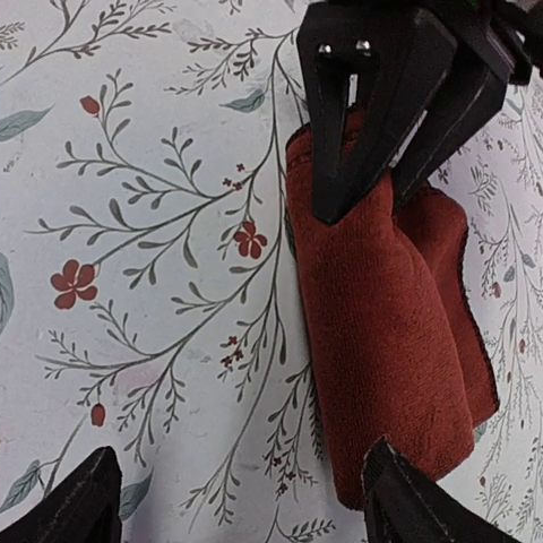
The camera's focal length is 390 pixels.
Report the distance the dark red towel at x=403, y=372 lies ahead of the fingertips along the gripper's heading.
Answer:
Approx. 3.0 cm.
How much should the claw move across and up or down to aim at the dark red towel?
Answer:
Slide 5.4 cm to the right and 0.5 cm up.
